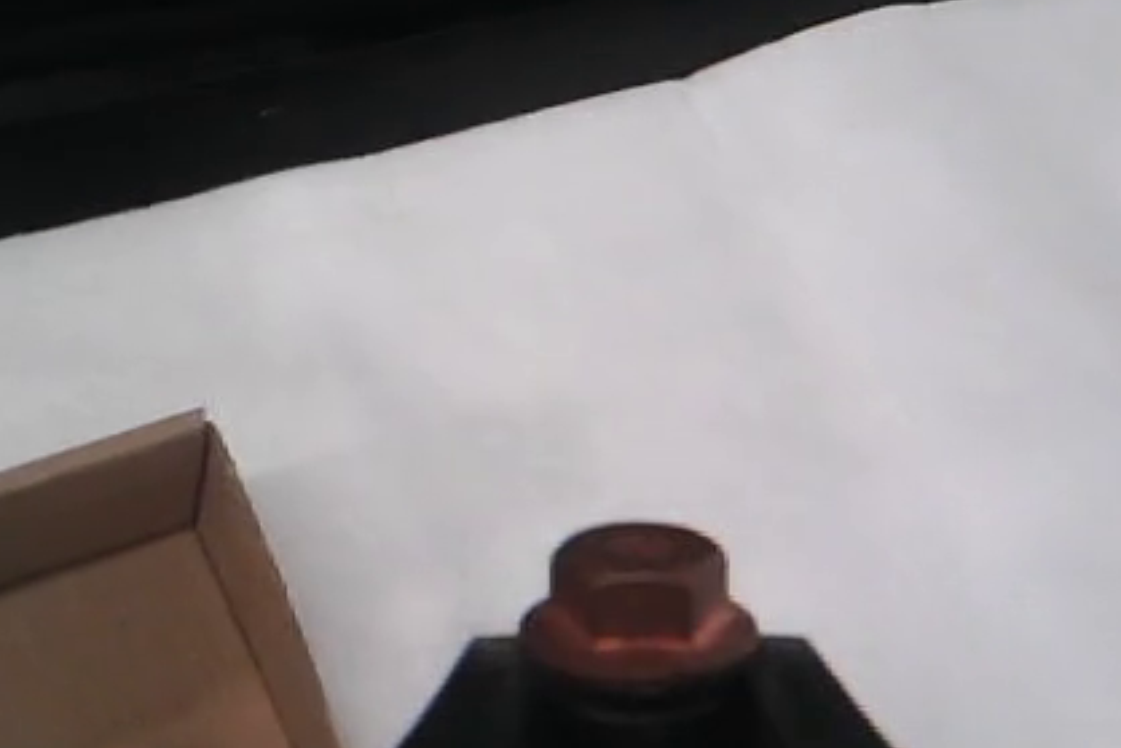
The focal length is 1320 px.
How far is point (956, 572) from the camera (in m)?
0.345
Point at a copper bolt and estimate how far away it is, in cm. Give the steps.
Location: (636, 615)
Edge pixels: (537, 605), (738, 605)
Span in the image = 738 - 537 = 201 px
Real span ≈ 1.7 cm
Distance from the camera = focal length × real span / span in the image = 1320 × 1.7 / 201 = 11.2 cm
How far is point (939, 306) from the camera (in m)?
0.381
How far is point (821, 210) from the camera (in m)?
0.380
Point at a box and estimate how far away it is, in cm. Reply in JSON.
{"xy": [41, 647], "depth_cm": 26.1}
